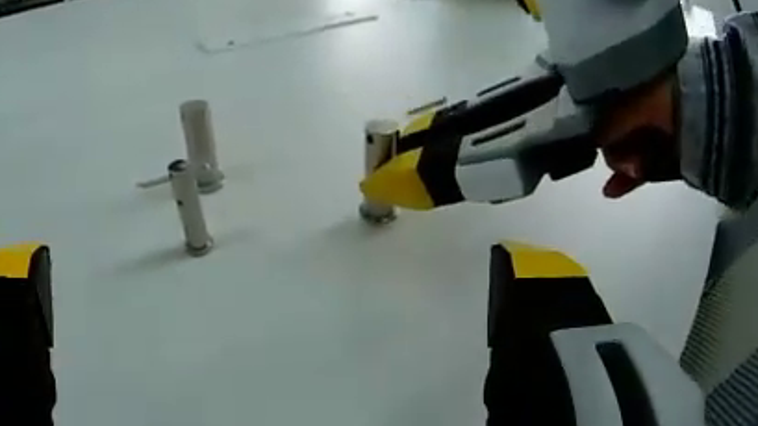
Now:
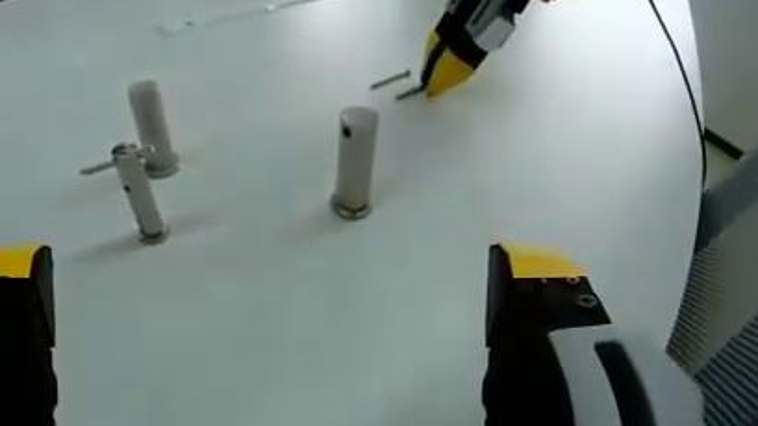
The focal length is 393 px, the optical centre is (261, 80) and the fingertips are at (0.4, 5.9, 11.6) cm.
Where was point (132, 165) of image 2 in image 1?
[186, 181]
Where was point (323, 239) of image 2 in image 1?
[352, 254]
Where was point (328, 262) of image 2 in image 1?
[355, 276]
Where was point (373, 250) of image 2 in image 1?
[398, 265]
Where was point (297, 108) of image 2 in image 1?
[334, 129]
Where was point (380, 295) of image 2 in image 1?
[402, 304]
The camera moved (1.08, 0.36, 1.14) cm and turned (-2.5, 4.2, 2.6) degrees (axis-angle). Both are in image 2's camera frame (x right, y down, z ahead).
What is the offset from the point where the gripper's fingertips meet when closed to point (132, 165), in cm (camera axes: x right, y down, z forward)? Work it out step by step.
In image 1: (186, 181)
Lens distortion: too large to triangulate
Depth by eye ≈ 18.1 cm
Right of the camera ≈ -6.3 cm
Down from the camera ≈ 4.2 cm
From the fingertips = (right, down, depth) − fingertips = (-6.3, 4.2, 18.1) − (0.4, 5.9, 11.6) = (-6.7, -1.7, 6.5) cm
Is that point where the fingertips would close? no
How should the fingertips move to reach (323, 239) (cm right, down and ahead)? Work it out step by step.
In image 1: (352, 254)
Lens distortion: too large to triangulate
Depth by eye ≈ 20.1 cm
Right of the camera ≈ 3.4 cm
Down from the camera ≈ 8.8 cm
From the fingertips = (right, down, depth) − fingertips = (3.4, 8.8, 20.1) − (0.4, 5.9, 11.6) = (3.0, 2.9, 8.5) cm
Is that point where the fingertips would close? no
